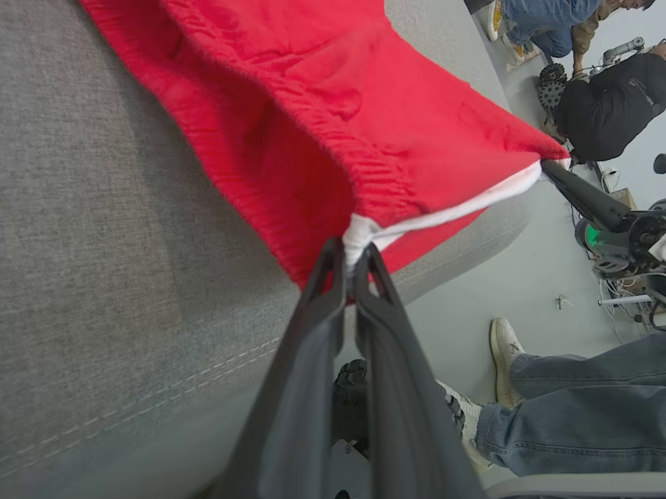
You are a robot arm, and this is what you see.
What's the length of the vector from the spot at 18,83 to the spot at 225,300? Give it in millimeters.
Approx. 107 millimeters.
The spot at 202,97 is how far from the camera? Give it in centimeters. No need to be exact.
Approx. 14 centimeters.
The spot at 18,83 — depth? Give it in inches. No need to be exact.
Approx. 4 inches.
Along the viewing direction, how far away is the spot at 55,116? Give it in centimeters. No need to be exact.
Approx. 12 centimeters.
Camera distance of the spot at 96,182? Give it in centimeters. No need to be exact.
Approx. 13 centimeters.
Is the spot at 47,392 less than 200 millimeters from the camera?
Yep.
